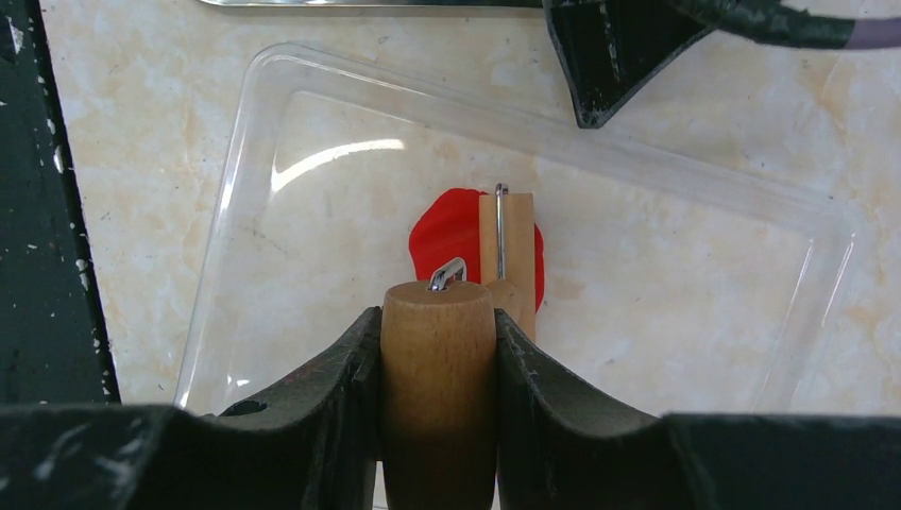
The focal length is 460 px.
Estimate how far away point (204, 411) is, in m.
0.277
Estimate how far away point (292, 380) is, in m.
0.090
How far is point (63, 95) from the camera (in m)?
0.247
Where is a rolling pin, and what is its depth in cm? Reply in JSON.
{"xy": [439, 337], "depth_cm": 10.7}
